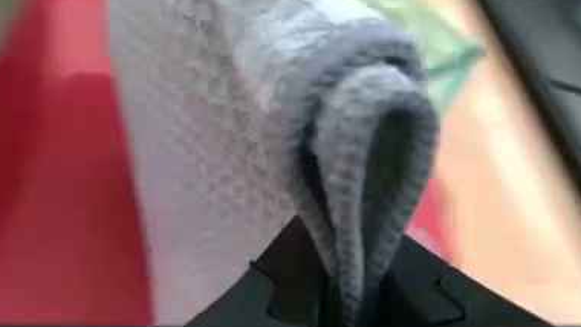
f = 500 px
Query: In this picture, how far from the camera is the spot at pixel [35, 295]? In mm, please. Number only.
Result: 200
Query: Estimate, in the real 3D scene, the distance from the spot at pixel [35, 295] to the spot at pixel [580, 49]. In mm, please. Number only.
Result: 3007
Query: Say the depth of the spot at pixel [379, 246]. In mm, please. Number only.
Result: 79
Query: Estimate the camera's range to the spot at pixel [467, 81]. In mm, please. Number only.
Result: 410
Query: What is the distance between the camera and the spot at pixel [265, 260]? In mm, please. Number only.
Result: 76
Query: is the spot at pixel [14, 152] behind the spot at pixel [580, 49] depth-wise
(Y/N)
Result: N
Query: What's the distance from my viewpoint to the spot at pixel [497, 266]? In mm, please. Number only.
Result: 295
